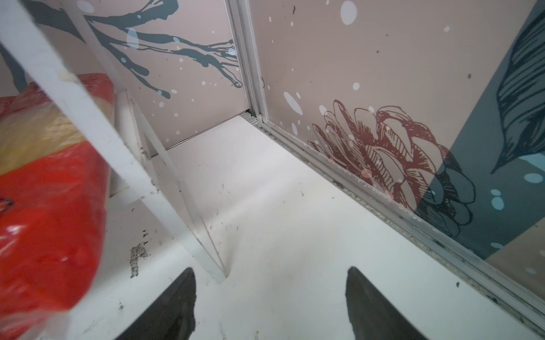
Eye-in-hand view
Is the fingertip distance to the red pack seen at column 44, row 220 shorter than 2in? Nope
